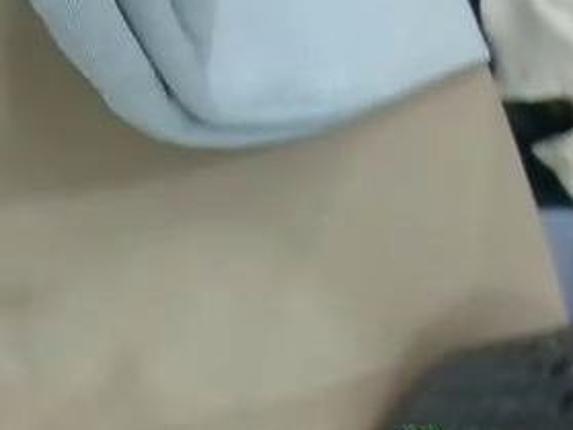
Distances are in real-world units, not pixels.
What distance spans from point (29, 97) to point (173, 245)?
0.12 m

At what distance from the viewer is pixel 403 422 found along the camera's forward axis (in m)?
0.45

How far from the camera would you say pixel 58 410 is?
1.263 ft

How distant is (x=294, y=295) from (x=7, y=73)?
0.22 metres

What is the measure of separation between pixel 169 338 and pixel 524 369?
0.20 m

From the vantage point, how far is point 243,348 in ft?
1.44

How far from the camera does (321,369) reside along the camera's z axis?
0.46m

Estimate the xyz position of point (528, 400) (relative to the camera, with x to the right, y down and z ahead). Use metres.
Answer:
(0.121, 0.089, 0.347)

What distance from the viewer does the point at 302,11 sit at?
19.24 inches

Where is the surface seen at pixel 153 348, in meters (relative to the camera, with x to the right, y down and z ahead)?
(-0.075, 0.076, 0.414)

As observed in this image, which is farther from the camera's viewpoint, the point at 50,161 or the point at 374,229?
the point at 374,229

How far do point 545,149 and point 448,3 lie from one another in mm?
170

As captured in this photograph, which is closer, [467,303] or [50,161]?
[50,161]

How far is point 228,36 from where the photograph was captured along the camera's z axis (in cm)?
46.1

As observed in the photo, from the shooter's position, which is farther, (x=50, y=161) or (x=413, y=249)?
(x=413, y=249)

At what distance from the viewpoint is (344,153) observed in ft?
1.60

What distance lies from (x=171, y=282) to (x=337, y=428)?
0.14 m

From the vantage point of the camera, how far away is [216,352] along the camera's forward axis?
16.94 inches

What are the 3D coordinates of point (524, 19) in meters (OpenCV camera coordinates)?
(0.197, -0.159, 0.578)

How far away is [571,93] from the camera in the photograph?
22.42 inches

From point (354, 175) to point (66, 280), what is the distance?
0.652ft
